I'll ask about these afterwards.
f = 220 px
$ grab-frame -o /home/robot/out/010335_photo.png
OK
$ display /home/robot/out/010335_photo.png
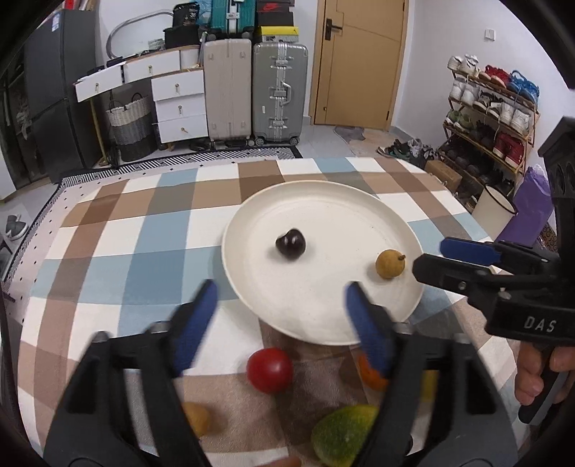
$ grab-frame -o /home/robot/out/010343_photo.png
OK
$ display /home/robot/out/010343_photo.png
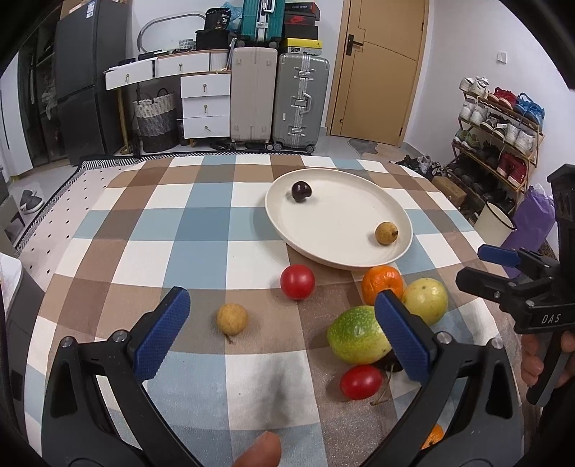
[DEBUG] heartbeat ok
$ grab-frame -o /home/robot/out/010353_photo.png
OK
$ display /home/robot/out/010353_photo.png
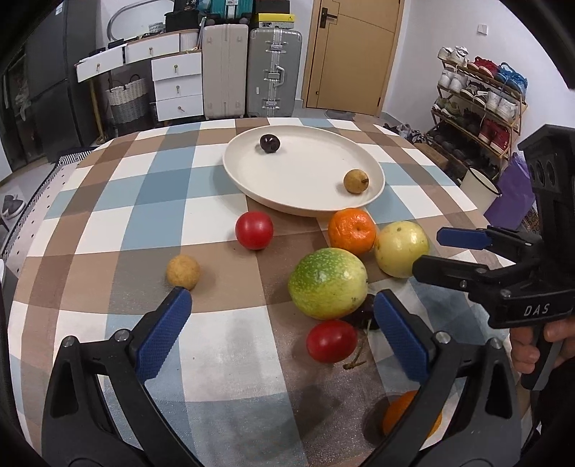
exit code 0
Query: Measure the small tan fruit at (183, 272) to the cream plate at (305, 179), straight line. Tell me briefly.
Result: Roughly 17.6 centimeters in a straight line.
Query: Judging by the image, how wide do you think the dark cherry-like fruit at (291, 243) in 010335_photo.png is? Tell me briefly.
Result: 2.5 centimeters wide.
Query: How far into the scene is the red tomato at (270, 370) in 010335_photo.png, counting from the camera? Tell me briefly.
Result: Roughly 11.3 centimeters.
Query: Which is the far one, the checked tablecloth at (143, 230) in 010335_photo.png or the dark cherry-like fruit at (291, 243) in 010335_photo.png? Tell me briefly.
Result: The checked tablecloth, it's more distant.
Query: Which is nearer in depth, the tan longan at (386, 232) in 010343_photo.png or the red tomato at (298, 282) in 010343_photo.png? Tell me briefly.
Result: It looks like the red tomato is nearer.
